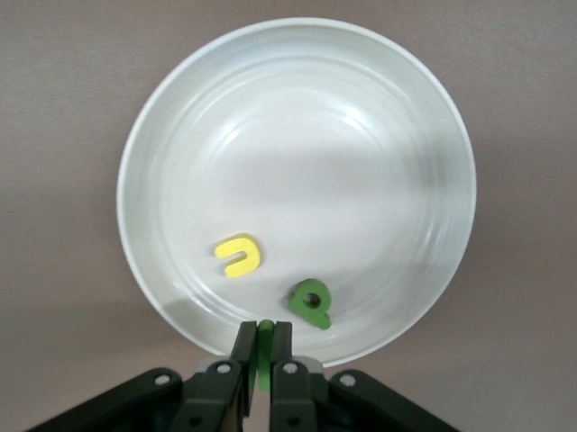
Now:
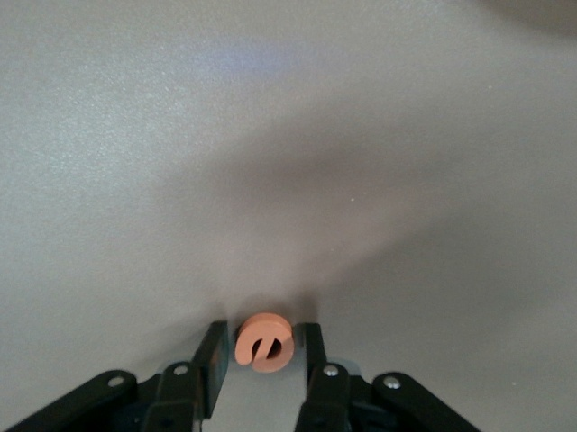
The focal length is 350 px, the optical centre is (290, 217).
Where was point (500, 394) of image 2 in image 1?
out of view
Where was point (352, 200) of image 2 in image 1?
[63, 397]
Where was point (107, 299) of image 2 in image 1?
out of view
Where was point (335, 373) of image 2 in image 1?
on the gripper
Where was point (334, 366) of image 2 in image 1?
on the gripper
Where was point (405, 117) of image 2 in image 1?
[105, 362]
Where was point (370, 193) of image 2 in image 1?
[76, 396]
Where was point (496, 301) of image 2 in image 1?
out of view
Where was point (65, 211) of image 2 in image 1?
out of view
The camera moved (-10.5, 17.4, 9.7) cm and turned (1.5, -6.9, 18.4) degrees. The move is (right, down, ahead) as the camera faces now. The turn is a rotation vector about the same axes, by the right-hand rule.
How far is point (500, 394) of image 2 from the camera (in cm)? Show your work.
In image 1: out of view, so can't triangulate
Depth by eye ≈ 17.2 cm
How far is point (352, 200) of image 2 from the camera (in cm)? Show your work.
In image 1: (63, 397)
Lens distortion: small
With the camera's turn undone = (63, 397) rotated by (-1.5, 6.9, -18.4) degrees = (180, 452)
Shift in y = 452 - 200 = 252 px
Pixels from centre = 452 - 217 = 235 px
Depth = (focal length * move down - pixels from centre * move ahead) / shift = (350 * 17.4 - 235 * 9.7) / 252 = (6090 - 2279.5) / 252 = 3810.5 / 252 = 15.1 cm
